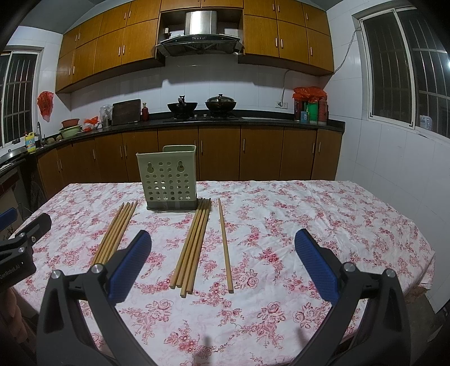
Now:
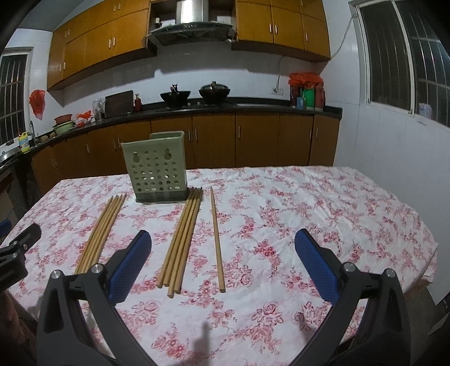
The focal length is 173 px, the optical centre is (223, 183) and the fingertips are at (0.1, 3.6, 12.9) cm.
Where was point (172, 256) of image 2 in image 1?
[184, 261]
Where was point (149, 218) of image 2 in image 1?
[160, 226]
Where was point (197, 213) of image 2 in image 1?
[206, 222]
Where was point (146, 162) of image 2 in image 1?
[160, 173]
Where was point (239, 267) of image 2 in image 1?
[245, 271]
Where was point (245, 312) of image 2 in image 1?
[251, 311]
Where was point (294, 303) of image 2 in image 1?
[295, 304]
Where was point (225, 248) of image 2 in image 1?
[232, 254]
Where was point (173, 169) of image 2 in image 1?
[184, 180]
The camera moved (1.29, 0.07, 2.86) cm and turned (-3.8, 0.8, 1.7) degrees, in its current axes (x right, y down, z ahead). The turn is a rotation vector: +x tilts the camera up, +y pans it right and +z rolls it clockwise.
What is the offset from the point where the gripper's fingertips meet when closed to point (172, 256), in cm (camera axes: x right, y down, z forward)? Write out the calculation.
Match in image 1: (184, 261)
Lens distortion: too large to triangulate
Estimated depth ≈ 23.2 cm
Right of the camera ≈ -7.6 cm
Down from the camera ≈ 10.8 cm
From the fingertips = (right, down, depth) - fingertips = (-7.6, 10.8, 23.2) - (0.1, 3.6, 12.9) = (-7.7, 7.2, 10.3) cm
Would closing now pinch that exact spot? no
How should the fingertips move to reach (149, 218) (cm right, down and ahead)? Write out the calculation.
Match in image 1: (160, 226)
Lens distortion: too large to triangulate
Estimated depth ≈ 31.7 cm
Right of the camera ≈ -14.9 cm
Down from the camera ≈ 7.0 cm
From the fingertips = (right, down, depth) - fingertips = (-14.9, 7.0, 31.7) - (0.1, 3.6, 12.9) = (-15.0, 3.4, 18.8) cm
Would closing now pinch that exact spot? no
